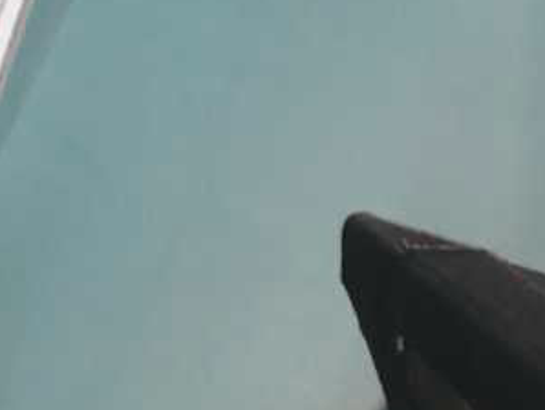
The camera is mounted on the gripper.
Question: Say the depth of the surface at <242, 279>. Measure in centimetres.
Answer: 24 centimetres.

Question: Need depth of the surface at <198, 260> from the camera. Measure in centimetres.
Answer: 24 centimetres.

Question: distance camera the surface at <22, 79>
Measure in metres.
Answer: 0.23 metres.

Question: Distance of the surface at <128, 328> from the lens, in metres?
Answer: 0.23 metres.

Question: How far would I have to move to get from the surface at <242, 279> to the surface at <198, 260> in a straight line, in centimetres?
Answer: 1 centimetre.

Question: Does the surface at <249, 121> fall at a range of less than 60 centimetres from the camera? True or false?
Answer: True.

